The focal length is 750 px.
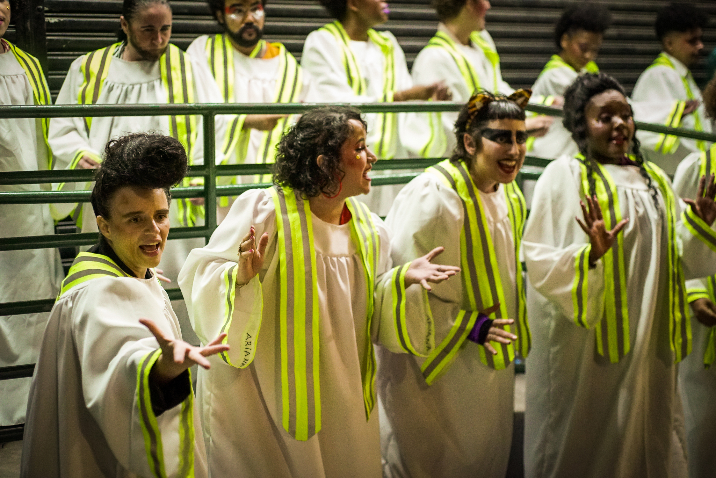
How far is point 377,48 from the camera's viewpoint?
479 centimetres

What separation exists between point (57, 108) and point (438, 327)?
5.59 feet

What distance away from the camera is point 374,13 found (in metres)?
4.68

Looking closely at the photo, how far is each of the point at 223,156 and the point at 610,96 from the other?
1904 millimetres

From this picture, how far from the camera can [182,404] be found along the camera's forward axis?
2104 mm

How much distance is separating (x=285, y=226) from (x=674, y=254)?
6.13 feet

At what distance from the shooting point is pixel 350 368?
2.68m

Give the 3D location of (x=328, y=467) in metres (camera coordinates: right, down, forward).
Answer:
(-0.11, 0.82, 2.69)

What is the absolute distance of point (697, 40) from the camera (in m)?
6.20

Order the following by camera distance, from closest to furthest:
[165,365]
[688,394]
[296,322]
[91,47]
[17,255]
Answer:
[165,365], [296,322], [17,255], [688,394], [91,47]

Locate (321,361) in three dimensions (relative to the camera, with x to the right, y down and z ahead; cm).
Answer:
(-13, 43, 264)

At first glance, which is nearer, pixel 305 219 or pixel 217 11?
pixel 305 219

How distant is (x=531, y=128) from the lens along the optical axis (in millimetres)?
4543

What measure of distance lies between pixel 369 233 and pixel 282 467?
0.89 metres

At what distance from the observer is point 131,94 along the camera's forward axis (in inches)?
145

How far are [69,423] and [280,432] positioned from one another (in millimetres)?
800

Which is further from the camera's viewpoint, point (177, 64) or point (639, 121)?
point (639, 121)

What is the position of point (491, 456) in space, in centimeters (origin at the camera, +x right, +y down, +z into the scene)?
(56, 91, 313)

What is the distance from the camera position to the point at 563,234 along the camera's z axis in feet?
10.9

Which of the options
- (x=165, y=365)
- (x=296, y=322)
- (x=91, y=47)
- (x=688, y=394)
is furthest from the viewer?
(x=91, y=47)

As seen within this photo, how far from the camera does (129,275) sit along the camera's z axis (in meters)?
2.16

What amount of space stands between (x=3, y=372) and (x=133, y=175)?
1.31 meters

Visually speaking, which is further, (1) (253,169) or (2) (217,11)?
(2) (217,11)
